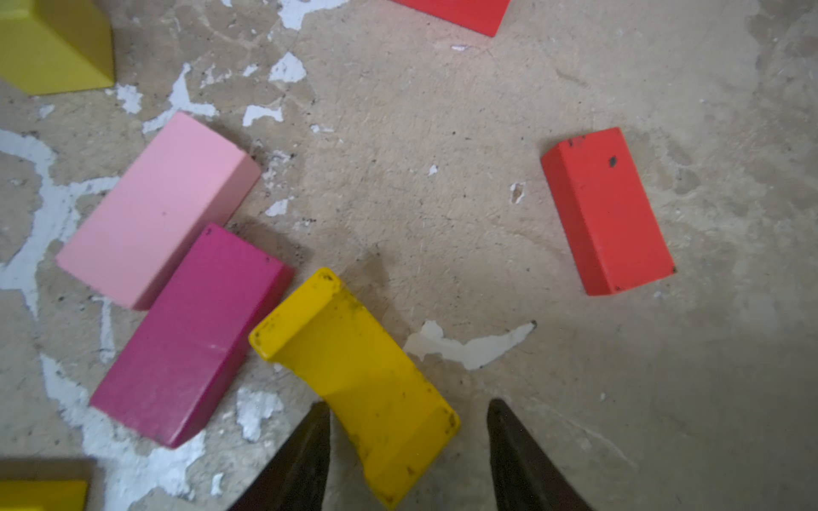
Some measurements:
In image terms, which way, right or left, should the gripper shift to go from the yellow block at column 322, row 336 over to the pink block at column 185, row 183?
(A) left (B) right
A
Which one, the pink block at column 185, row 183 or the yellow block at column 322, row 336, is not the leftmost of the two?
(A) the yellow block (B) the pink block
A
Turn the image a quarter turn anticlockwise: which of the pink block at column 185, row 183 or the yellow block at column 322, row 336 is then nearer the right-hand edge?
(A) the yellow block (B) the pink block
A
